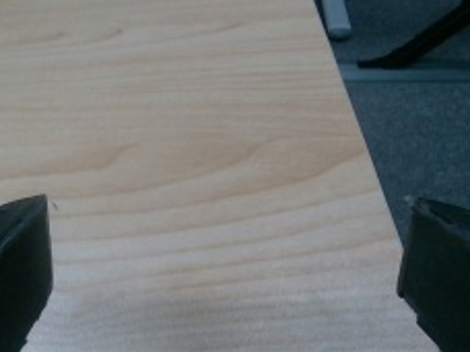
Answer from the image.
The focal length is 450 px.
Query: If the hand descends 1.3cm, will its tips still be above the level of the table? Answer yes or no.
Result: yes
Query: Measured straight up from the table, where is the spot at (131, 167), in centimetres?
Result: 0.0
